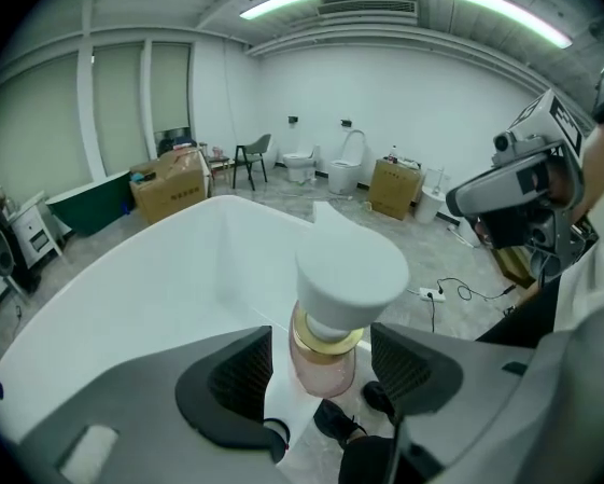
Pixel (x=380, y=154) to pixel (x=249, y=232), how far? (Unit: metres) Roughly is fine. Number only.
2.60
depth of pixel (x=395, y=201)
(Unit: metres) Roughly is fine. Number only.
1.80
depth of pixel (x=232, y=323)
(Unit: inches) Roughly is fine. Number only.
27
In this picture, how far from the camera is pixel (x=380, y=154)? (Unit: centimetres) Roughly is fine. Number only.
230
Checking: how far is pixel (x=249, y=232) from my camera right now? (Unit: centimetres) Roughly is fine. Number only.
68
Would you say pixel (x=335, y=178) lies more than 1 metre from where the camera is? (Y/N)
Y
